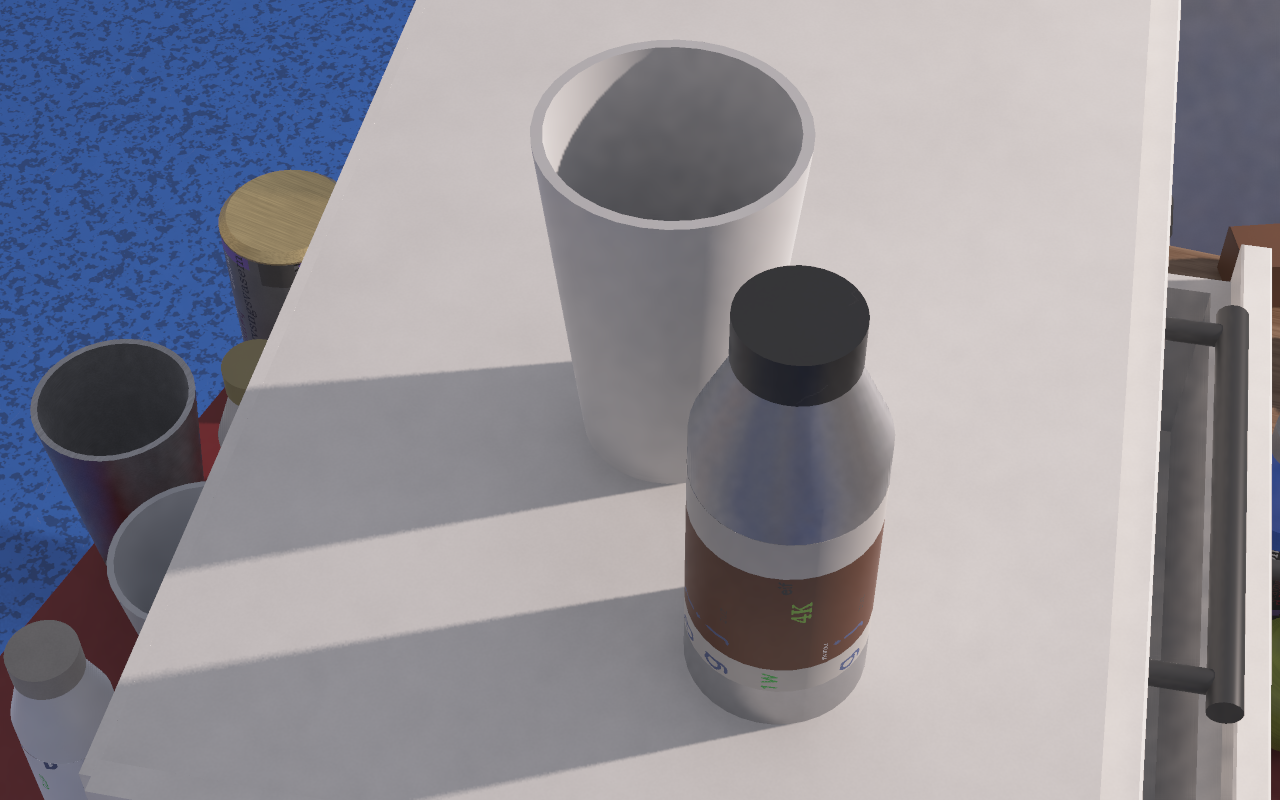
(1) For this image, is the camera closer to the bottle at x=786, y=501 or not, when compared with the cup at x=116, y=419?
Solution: yes
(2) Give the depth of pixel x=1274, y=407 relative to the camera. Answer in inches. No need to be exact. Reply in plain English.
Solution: The picture puts pixel x=1274, y=407 at a depth of 43 in.
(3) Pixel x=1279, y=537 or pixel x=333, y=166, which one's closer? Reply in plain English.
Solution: Measured from the camera, the closer of pixel x=333, y=166 and pixel x=1279, y=537 is pixel x=1279, y=537.
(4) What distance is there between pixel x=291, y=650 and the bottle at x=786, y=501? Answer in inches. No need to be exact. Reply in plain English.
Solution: Going straight from pixel x=291, y=650 to the bottle at x=786, y=501 covers 6 in.
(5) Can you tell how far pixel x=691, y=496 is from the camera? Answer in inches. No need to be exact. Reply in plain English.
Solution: The camera sees pixel x=691, y=496 at a depth of 19 in.
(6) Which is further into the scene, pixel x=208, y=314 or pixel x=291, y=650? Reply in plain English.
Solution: In terms of distance to the camera, between pixel x=208, y=314 and pixel x=291, y=650 the larger belongs to pixel x=208, y=314.
